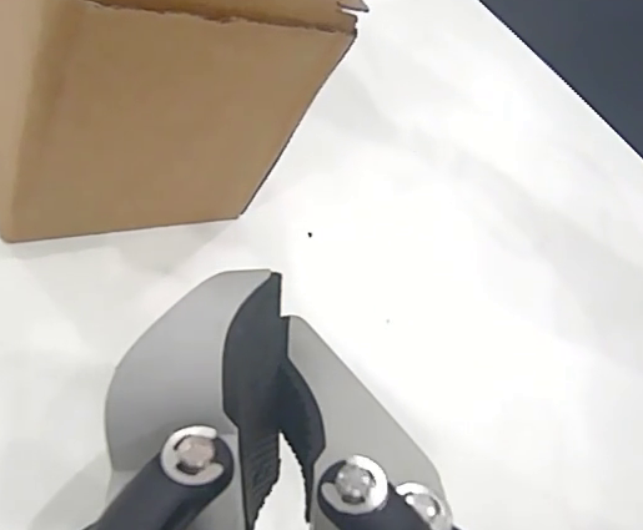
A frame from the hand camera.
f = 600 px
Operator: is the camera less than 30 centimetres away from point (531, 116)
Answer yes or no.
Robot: No.
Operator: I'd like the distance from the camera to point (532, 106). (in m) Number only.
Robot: 0.415
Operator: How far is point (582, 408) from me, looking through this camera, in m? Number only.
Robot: 0.260
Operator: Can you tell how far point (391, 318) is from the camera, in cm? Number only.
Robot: 23.0
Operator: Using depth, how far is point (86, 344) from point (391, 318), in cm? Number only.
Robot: 11.5
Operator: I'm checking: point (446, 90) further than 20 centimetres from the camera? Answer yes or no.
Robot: Yes.
